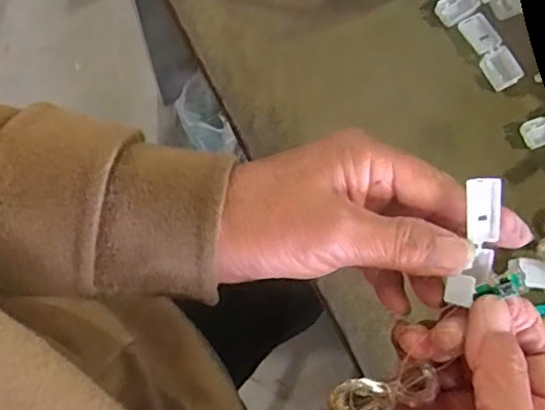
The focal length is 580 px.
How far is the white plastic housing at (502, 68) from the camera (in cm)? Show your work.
Edges: (489, 51), (512, 85)
Physical span ≈ 2.8 cm
Span in pixels = √((512 − 489)² + (85 − 51)²) = 41 px
Distance from the camera = focal length × physical span / span in pixels = 580 × 2.8 / 41 = 39.6 cm
